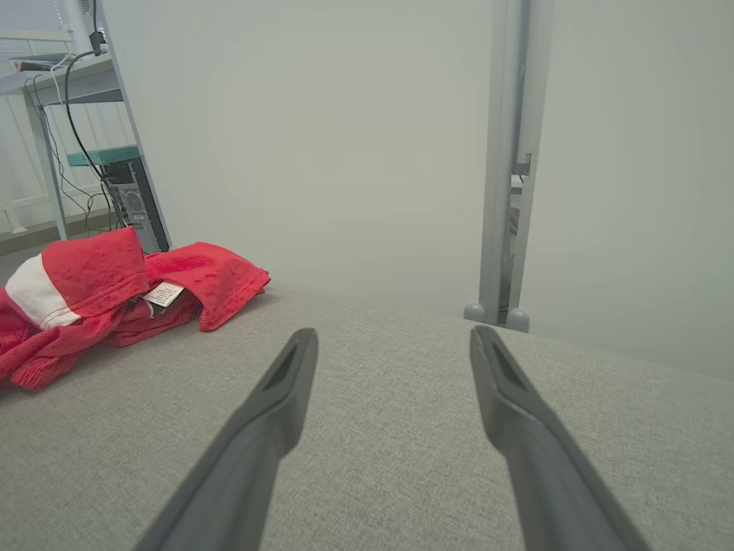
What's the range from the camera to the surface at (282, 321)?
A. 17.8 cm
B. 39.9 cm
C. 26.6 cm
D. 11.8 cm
B.
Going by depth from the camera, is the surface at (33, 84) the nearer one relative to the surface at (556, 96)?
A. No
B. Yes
A.
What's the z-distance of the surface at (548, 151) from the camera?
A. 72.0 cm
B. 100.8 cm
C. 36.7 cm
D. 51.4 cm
D.
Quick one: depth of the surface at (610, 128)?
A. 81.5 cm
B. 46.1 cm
B.
